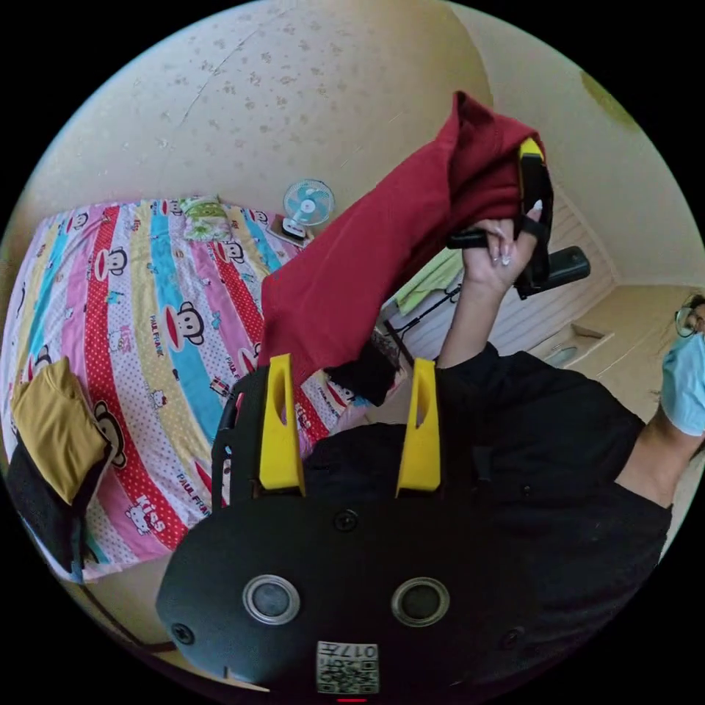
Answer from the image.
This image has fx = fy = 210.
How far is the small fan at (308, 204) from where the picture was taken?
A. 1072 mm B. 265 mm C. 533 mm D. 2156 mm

A. 1072 mm

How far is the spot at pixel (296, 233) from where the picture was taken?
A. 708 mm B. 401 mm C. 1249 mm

C. 1249 mm

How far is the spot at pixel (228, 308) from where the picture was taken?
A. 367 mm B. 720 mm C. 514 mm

B. 720 mm

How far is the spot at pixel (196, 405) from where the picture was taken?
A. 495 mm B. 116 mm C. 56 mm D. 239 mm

A. 495 mm

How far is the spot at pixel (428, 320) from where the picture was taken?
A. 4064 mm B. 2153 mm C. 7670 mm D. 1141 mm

B. 2153 mm

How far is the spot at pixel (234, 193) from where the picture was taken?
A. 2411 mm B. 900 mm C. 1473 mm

B. 900 mm

